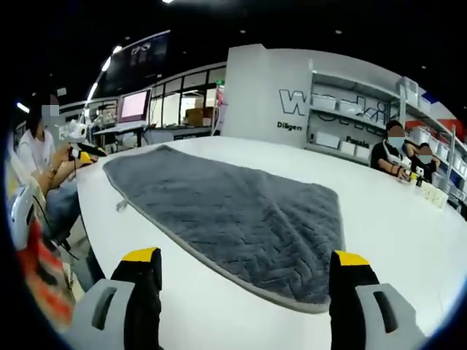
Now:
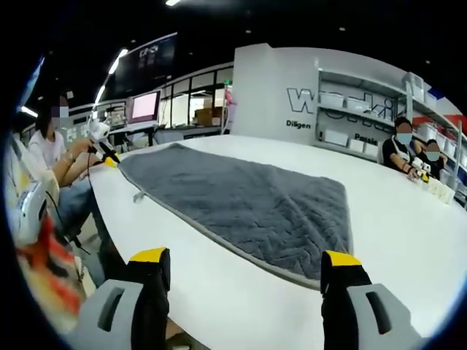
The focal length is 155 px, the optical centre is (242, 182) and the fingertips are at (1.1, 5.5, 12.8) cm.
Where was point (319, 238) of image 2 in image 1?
[311, 256]
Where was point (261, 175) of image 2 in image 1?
[250, 182]
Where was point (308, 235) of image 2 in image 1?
[299, 253]
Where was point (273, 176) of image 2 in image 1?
[263, 183]
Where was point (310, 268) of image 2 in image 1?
[301, 291]
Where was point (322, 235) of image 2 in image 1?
[314, 252]
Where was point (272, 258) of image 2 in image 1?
[259, 280]
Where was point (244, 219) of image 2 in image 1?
[229, 235]
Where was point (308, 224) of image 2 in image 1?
[299, 241]
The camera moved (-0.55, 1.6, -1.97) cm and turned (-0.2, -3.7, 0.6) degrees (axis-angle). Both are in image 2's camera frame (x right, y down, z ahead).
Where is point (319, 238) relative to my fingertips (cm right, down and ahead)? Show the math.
Match in image 1: (311, 256)
Lens distortion: too large to triangulate
Estimated depth ≈ 17.6 cm
Right of the camera ≈ 10.2 cm
Down from the camera ≈ 7.3 cm
Offset = (right, down, depth) - fingertips = (10.2, 7.3, 17.6) - (1.1, 5.5, 12.8) = (9.1, 1.8, 4.8) cm
Between the fingers? no
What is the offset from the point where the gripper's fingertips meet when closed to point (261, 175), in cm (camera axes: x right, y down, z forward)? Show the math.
Match in image 1: (250, 182)
Lens distortion: small
Corrected for the turn = (250, 182) rotated by (0.2, 3.7, -0.6) degrees = (260, 181)
Parallax in y = 181 - 175 = 6 px, too small to triangulate
Estimated depth ≈ 38.3 cm
Right of the camera = (x - centre x) × depth / focal length = (261 - 242) × 38.3 / 155 = 4.7 cm
Down from the camera = (y - centre y) × depth / focal length = (175 - 182) × 38.3 / 155 = -1.7 cm
Offset = (right, down, depth) - fingertips = (4.7, -1.7, 38.3) - (1.1, 5.5, 12.8) = (3.6, -7.2, 25.5) cm
Between the fingers? no
